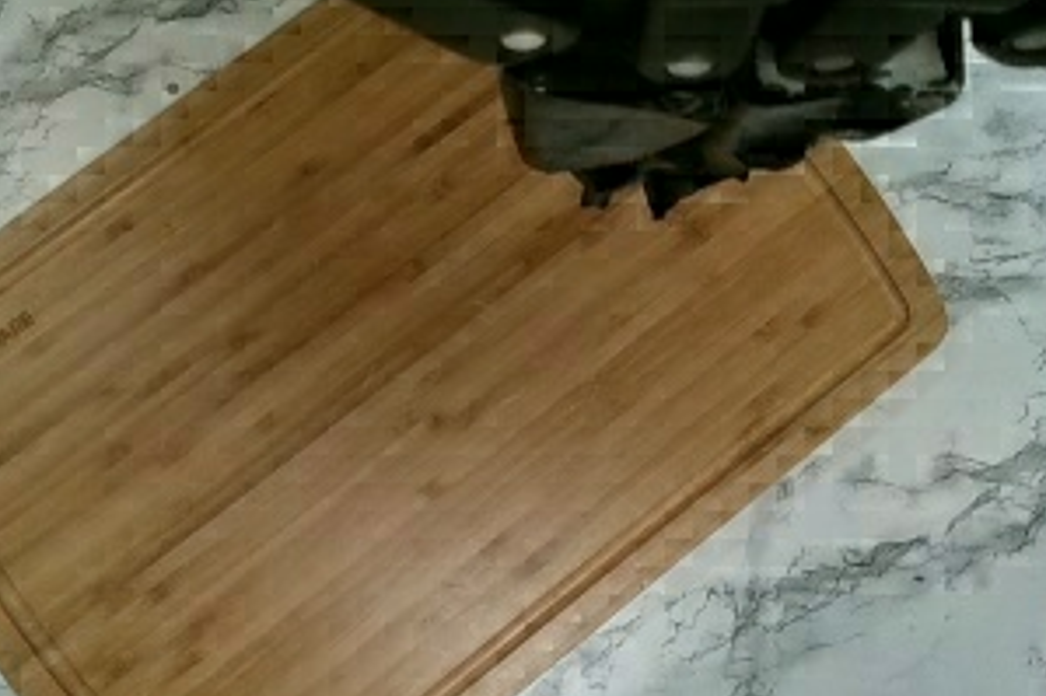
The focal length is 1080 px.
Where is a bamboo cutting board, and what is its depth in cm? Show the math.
Location: (386, 414)
Endpoints: (185, 94), (588, 631)
Size in the image = √((588 - 185)² + (631 - 94)²) = 671 px
True size ≈ 29.7 cm
Depth = focal length · true size / size in the image = 1080 · 29.7 / 671 = 47.8 cm
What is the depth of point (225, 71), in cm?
49.1
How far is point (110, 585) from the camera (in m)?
0.453
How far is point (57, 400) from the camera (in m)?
0.466
